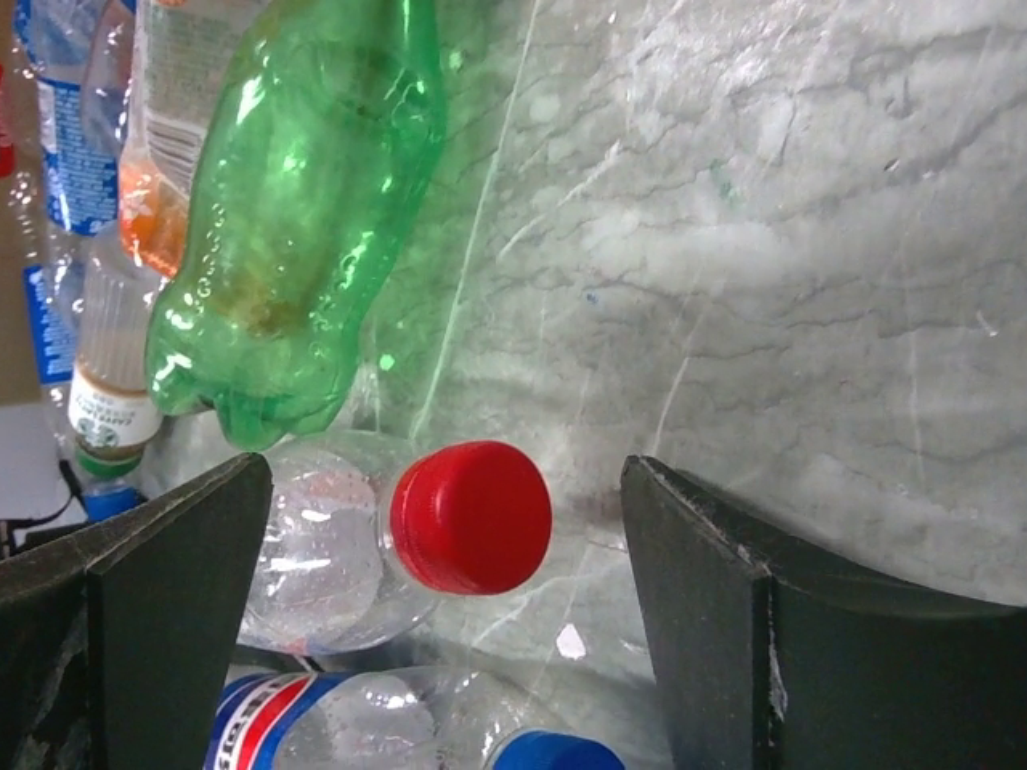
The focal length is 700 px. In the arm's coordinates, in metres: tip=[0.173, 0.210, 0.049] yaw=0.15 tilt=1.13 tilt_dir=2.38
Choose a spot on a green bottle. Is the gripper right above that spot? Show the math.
Green bottle: pixel (326, 140)
Where the gripper would land: (446, 469)
Offset right in the image ≈ -0.043 m
Offset up in the image ≈ 0.077 m
Image right, in the arm's axes = (cos(yaw), sin(yaw)) = (cos(0.15), sin(0.15)) = (0.989, 0.149)
Image up, in the arm's axes = (-sin(yaw), cos(yaw)) = (-0.149, 0.989)
Move = offset right * image right + offset up * image up = -0.043 * (0.989, 0.149) + 0.077 * (-0.149, 0.989) = (-0.054, 0.070) m
New position = tip + move = (0.173, 0.210) + (-0.054, 0.070) = (0.119, 0.280) m
Length of the move = sqrt((-0.054)^2 + 0.070^2) = 0.088 m
Lined up (within 0.02 m)? 0.088 >= 0.02, so no
